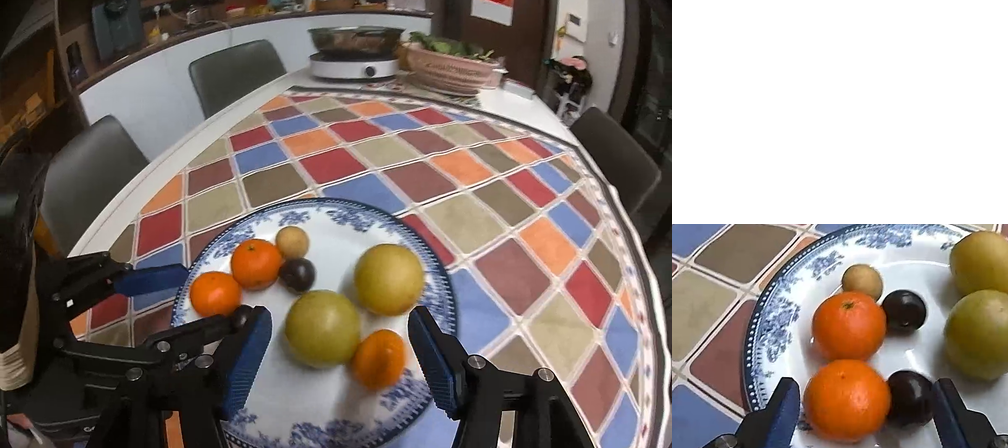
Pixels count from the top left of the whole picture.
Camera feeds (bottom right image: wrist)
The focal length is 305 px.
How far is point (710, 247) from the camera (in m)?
0.24
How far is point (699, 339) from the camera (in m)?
0.18
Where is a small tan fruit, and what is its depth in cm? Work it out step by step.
Pixel: (863, 282)
Opposite edges: (842, 274), (883, 286)
Span in the image = √((883 − 842)² + (286 − 274)²) = 43 px
Real span ≈ 2.5 cm
Distance from the camera = focal length × real span / span in the image = 305 × 2.5 / 43 = 17.7 cm
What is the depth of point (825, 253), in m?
0.21
